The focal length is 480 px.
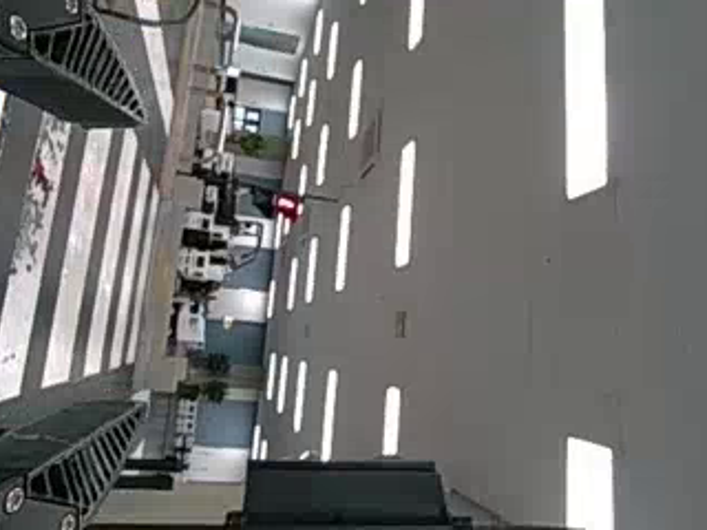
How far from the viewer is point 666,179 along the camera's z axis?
1991mm

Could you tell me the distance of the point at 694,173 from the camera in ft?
6.165

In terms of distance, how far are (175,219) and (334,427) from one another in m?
3.605

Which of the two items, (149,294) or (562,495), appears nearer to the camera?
(562,495)

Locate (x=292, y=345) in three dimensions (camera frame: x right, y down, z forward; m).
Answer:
(-1.254, 1.646, 9.711)

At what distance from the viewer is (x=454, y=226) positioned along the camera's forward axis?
370.2 cm

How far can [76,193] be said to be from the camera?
294.8 cm

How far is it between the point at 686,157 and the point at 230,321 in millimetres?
11037

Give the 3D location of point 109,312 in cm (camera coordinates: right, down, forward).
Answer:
(-219.6, 42.9, 415.1)

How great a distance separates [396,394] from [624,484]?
2486 mm

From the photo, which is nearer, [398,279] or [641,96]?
[641,96]

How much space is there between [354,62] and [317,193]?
249.4cm

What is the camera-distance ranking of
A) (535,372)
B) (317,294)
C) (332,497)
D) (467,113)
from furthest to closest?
(317,294) → (467,113) → (535,372) → (332,497)

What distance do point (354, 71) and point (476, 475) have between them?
6.123m

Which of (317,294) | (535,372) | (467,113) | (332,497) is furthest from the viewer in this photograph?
(317,294)

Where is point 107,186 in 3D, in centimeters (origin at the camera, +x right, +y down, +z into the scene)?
(-195.9, -62.4, 366.2)

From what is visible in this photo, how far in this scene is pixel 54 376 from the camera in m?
2.911

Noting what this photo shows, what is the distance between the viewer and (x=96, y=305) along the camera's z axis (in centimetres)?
369.1

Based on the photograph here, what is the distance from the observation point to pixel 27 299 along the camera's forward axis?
2.384 m

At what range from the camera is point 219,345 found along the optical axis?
1175.0 centimetres

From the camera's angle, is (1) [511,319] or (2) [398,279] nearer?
(1) [511,319]

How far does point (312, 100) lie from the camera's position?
1031.0cm

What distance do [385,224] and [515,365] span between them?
2.687 metres
